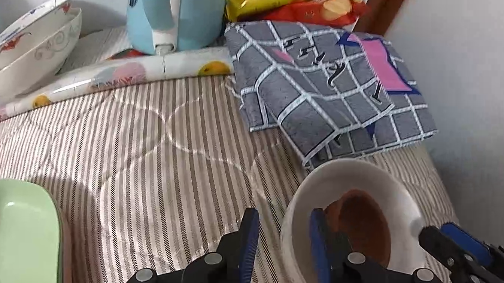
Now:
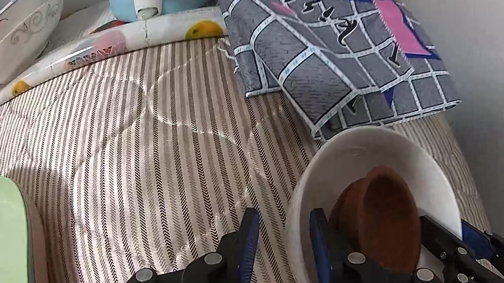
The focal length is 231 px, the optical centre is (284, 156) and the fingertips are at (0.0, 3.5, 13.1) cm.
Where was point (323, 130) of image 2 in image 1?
[312, 160]
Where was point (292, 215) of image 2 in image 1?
[286, 229]
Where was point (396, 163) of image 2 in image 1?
[371, 187]
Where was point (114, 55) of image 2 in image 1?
[133, 84]
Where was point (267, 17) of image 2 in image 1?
[269, 66]
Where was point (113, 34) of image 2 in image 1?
[134, 65]
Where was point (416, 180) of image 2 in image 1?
[387, 202]
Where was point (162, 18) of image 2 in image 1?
[178, 55]
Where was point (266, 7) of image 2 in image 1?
[268, 56]
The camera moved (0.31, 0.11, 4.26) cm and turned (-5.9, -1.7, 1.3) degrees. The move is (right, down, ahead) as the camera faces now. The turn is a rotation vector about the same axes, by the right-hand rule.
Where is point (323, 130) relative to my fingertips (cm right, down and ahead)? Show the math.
Match in image 1: (312, 160)
Lens distortion: small
Without the rotation = (312, 160) rotated by (5.9, 1.7, -1.3) degrees = (319, 135)
Disparity in y = 135 - 130 = 5 px, too small to triangulate
Estimated depth ≈ 18.4 cm
Right of the camera = (x - centre x) * depth / focal length = (323 - 284) * 18.4 / 231 = 3.1 cm
Down from the camera = (y - centre y) * depth / focal length = (130 - 156) * 18.4 / 231 = -2.1 cm
From the fingertips = (right, down, depth) - fingertips = (3.1, -2.1, 18.4) - (0.0, 3.5, 13.1) = (3.1, -5.6, 5.3) cm
Between the fingers? no
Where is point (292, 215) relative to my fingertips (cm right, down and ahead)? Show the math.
Match in image 1: (286, 229)
Lens distortion: too large to triangulate
Estimated depth ≈ 10.1 cm
Right of the camera = (x - centre x) * depth / focal length = (292 - 284) * 10.1 / 231 = 0.3 cm
Down from the camera = (y - centre y) * depth / focal length = (215 - 156) * 10.1 / 231 = 2.6 cm
From the fingertips = (right, down, depth) - fingertips = (0.3, 2.6, 10.1) - (0.0, 3.5, 13.1) = (0.3, -0.9, -3.0) cm
Between the fingers? maybe
